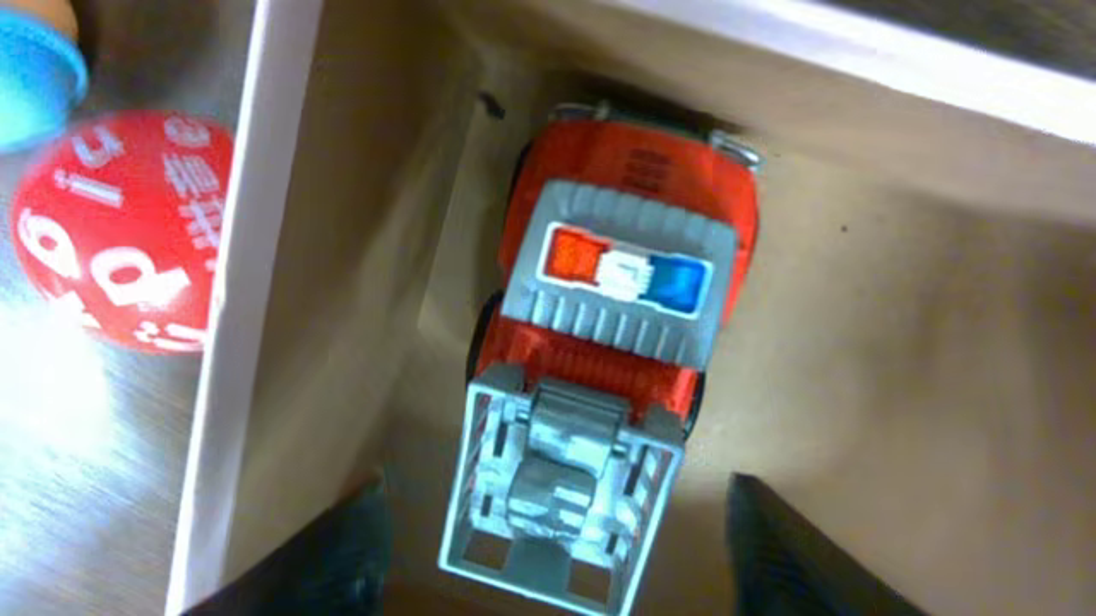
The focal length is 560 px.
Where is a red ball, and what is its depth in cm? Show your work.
Position in the image: (120, 195)
Opposite edges: (100, 334), (132, 113)
Apparent size = √((132 − 100)² + (334 − 113)²) = 223 px
True size ≈ 5.4 cm
Depth = focal length × true size / apparent size = 560 × 5.4 / 223 = 13.6 cm
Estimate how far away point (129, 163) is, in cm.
12.7
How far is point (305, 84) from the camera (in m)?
0.077
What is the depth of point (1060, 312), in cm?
16.0
